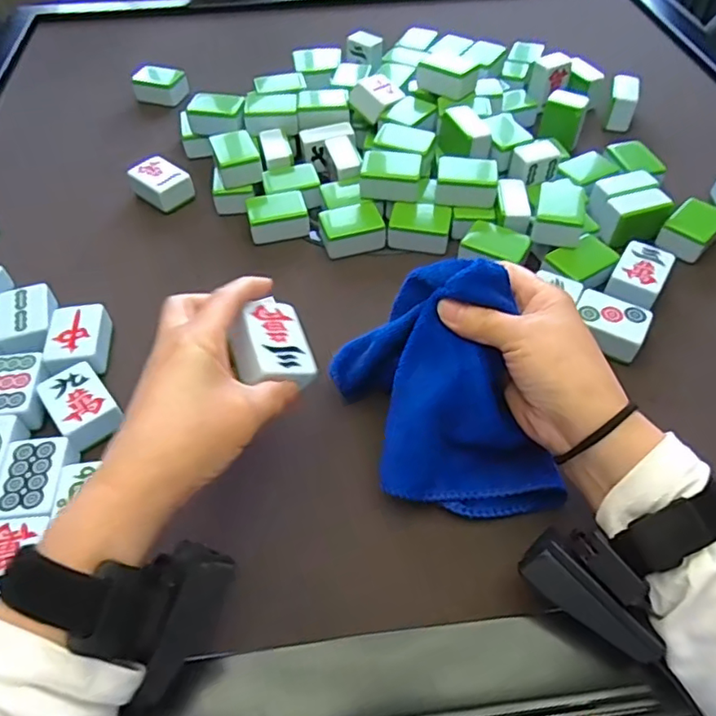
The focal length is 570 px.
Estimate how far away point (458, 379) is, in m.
0.296
